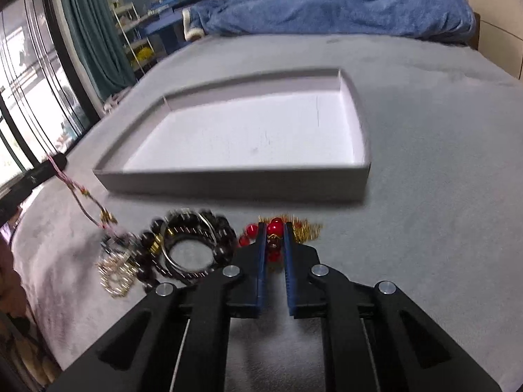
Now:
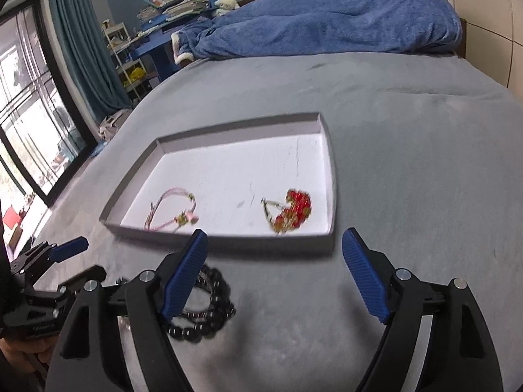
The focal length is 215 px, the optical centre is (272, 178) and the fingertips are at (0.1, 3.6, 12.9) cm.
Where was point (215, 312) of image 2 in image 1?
[218, 266]
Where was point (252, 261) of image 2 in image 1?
[268, 209]
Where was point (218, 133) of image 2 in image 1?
[230, 88]
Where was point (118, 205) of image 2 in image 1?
[118, 156]
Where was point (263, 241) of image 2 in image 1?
[282, 182]
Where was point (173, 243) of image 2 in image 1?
[176, 192]
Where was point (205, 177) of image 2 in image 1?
[215, 128]
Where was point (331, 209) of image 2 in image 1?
[360, 148]
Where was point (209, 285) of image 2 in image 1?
[213, 235]
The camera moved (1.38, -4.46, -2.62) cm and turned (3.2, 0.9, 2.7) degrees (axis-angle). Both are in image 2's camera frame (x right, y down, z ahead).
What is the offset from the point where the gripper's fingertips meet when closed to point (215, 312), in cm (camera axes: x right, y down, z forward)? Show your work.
Same point in image 1: (218, 266)
Lens distortion: too large to triangulate
Estimated depth ≈ 14.2 cm
Right of the camera ≈ -4.6 cm
Down from the camera ≈ 10.7 cm
From the fingertips = (right, down, depth) - fingertips = (-4.6, 10.7, 14.2) - (0.1, 3.6, 12.9) = (-4.7, 7.1, 1.3) cm
Between the fingers? no
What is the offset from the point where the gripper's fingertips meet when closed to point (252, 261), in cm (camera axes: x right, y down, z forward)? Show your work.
Same point in image 1: (268, 209)
Lens distortion: too large to triangulate
Estimated depth ≈ 18.6 cm
Right of the camera ≈ -1.8 cm
Down from the camera ≈ 7.7 cm
From the fingertips = (right, down, depth) - fingertips = (-1.8, 7.7, 18.6) - (0.1, 3.6, 12.9) = (-1.9, 4.1, 5.7) cm
Between the fingers? no
